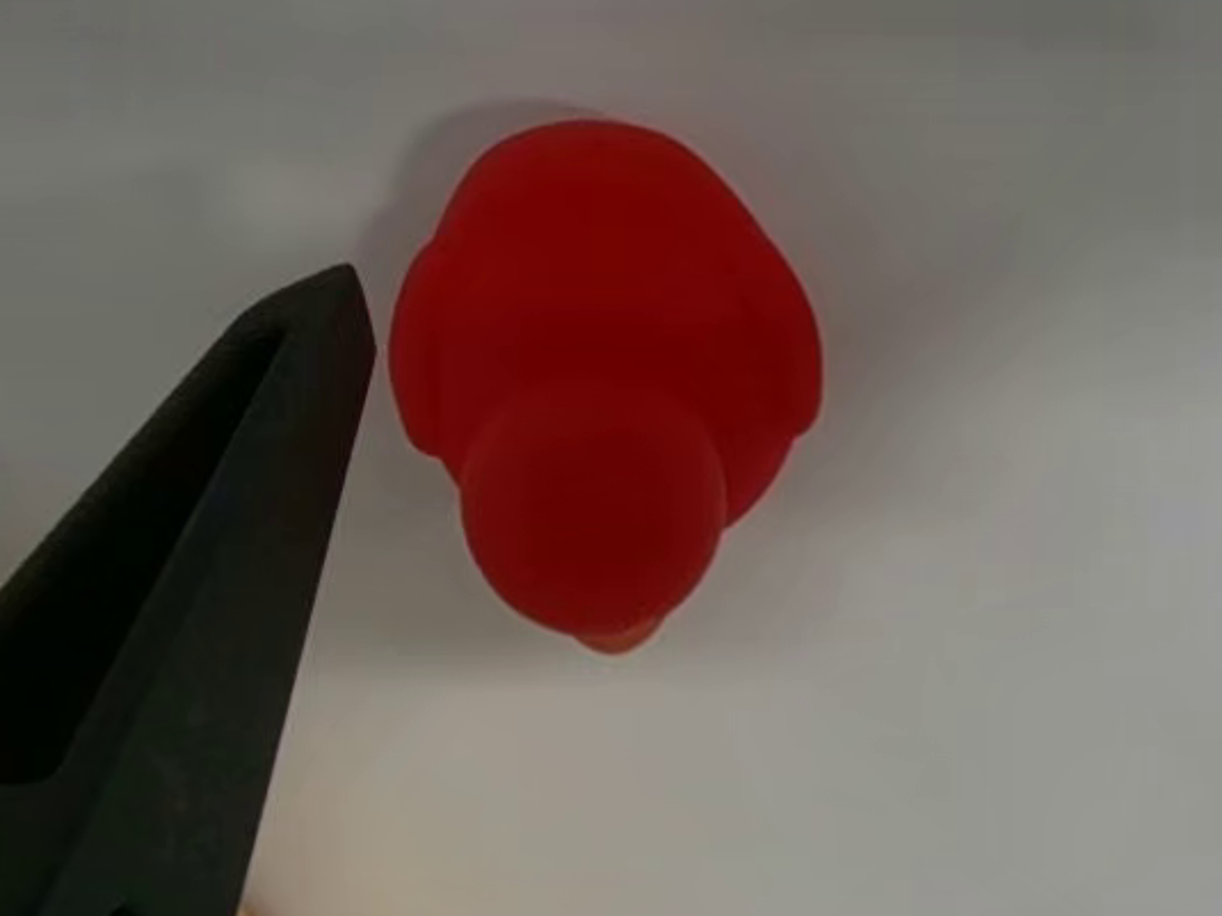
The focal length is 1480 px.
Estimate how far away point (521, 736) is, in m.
0.195
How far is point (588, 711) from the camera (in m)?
0.194
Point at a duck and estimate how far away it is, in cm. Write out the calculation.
Location: (604, 366)
Edges: (466, 535), (725, 181)
Size in pixels = √((725 − 466)² + (535 − 181)²) = 439 px
Physical size ≈ 4.6 cm
Depth = focal length × physical size ÷ size in pixels = 1480 × 4.6 ÷ 439 = 15.5 cm
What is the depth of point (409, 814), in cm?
20.0
